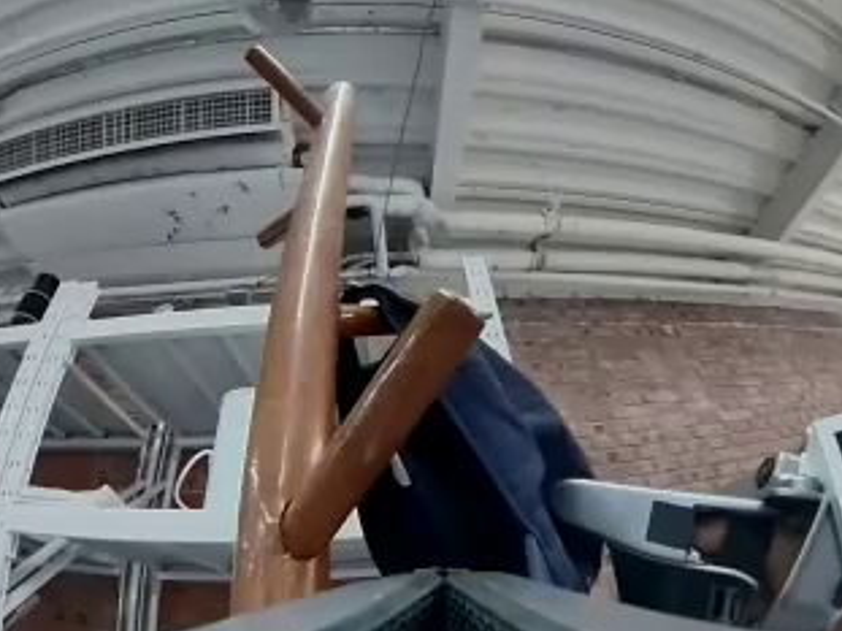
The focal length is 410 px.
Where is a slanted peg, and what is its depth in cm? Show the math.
Position in the image: (383, 404)
Endpoints: (350, 410), (402, 447)
Size in pixels = sqrt((402 - 350)^2 + (447 - 410)^2) = 64 px
Physical size: about 1.8 cm
Distance from the camera = focal length * physical size / size in pixels = 410 * 1.8 / 64 = 11.5 cm
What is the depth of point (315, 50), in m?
1.18
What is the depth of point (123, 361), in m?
0.85
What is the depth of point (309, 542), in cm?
11.6
